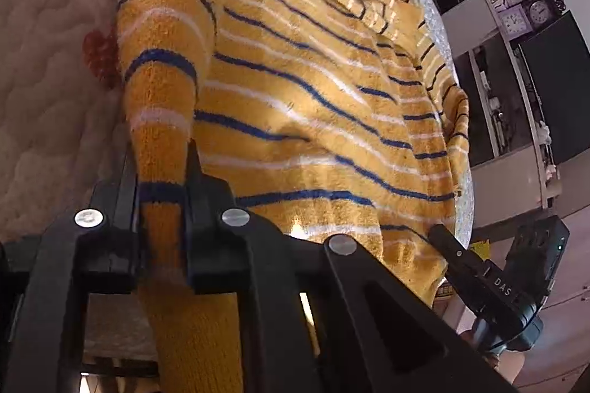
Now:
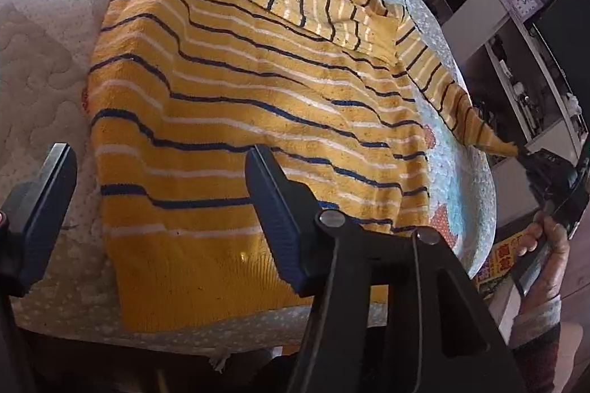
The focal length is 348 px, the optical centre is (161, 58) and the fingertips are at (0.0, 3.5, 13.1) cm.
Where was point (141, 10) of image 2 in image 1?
out of view
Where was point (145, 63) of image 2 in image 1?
out of view
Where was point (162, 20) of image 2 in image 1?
out of view
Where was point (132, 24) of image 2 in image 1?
out of view
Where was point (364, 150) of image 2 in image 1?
[385, 149]
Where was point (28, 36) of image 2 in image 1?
out of view
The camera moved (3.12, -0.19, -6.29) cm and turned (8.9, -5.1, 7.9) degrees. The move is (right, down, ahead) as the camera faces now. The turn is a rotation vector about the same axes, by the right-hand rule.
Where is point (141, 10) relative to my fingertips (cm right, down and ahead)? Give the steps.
Same point in image 1: out of view, so can't triangulate
Estimated depth: about 25.2 cm
Right of the camera = (x - centre x) * depth / focal length = (141 - 161) * 25.2 / 348 = -1.4 cm
Down from the camera = (y - centre y) * depth / focal length = (10 - 58) * 25.2 / 348 = -3.5 cm
Offset = (right, down, depth) - fingertips = (-1.4, -3.5, 25.2) - (0.0, 3.5, 13.1) = (-1.4, -7.0, 12.1) cm
If I closed now, would that point be between the fingertips? no
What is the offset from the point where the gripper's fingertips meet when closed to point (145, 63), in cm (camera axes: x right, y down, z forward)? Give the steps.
Same point in image 1: out of view, so can't triangulate
Estimated depth: about 22.2 cm
Right of the camera = (x - centre x) * depth / focal length = (145 - 161) * 22.2 / 348 = -1.0 cm
Down from the camera = (y - centre y) * depth / focal length = (63 - 58) * 22.2 / 348 = 0.3 cm
Offset = (right, down, depth) - fingertips = (-1.0, 0.3, 22.2) - (0.0, 3.5, 13.1) = (-1.0, -3.2, 9.1) cm
If I closed now, would that point be between the fingertips? no
